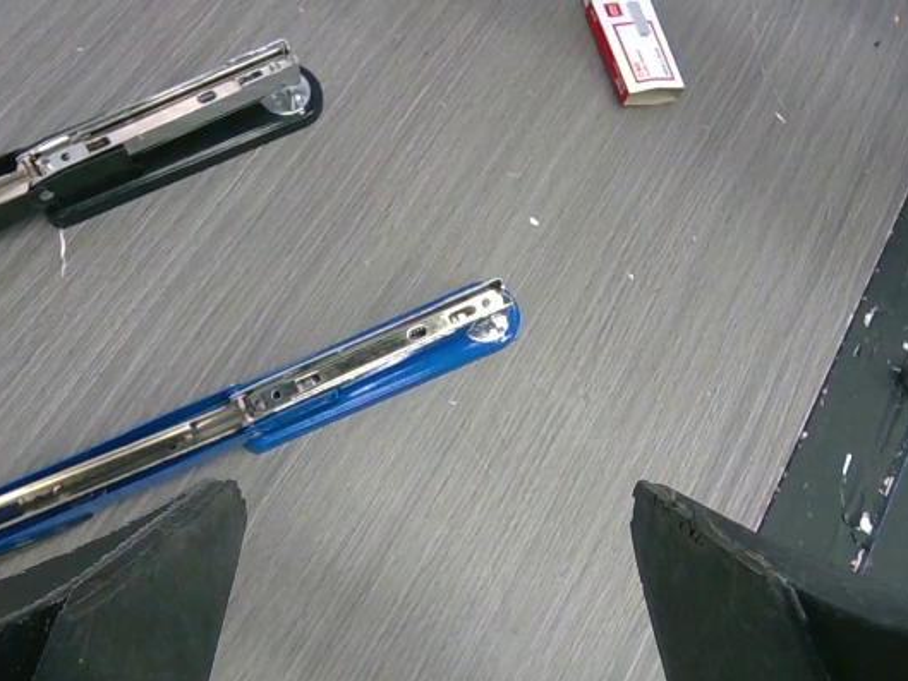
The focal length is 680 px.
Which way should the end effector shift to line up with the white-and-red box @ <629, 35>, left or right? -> Right.
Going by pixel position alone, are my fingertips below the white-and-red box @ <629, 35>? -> Yes.
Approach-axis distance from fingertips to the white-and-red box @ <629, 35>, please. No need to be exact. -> 34 cm.
